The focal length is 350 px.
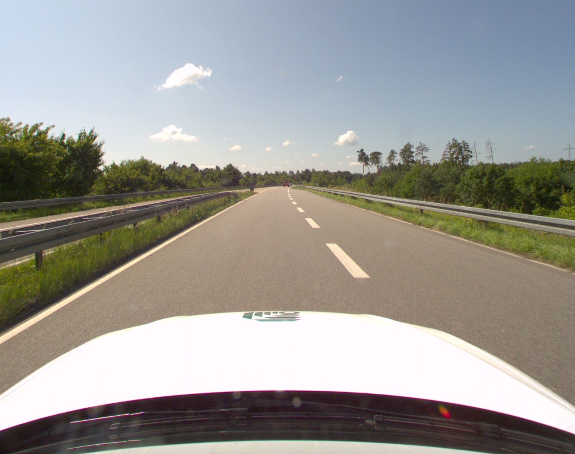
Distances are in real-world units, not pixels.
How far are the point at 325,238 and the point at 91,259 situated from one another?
562 centimetres

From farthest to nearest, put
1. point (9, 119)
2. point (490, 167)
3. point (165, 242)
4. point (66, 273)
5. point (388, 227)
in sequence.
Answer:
point (490, 167)
point (9, 119)
point (388, 227)
point (165, 242)
point (66, 273)

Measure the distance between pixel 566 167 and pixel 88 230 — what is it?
54.4 metres

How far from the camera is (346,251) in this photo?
774cm

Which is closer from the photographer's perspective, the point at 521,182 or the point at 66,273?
the point at 66,273

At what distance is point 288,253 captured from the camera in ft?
24.6

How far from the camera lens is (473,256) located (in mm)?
7295

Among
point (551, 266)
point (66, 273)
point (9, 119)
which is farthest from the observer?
point (9, 119)

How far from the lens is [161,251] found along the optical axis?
7.71m

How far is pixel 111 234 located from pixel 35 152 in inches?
596

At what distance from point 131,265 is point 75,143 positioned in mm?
22782

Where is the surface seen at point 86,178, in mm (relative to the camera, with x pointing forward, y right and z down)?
(24076, -14579, -3456)

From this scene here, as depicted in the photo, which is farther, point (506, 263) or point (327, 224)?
point (327, 224)

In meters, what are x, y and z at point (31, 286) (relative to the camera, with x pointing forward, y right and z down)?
(4.55, -3.40, 0.77)

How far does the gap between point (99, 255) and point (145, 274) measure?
1141mm

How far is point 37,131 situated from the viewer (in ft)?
61.6

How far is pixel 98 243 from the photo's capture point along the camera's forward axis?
6.86m

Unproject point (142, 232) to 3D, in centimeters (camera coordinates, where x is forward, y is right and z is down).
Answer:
(887, -378, 12)

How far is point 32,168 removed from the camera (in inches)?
726

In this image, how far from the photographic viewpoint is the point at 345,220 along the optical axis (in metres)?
13.7

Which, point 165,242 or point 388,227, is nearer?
point 165,242

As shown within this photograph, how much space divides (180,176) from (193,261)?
57.6m

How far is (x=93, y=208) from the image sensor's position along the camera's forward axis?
63.4ft
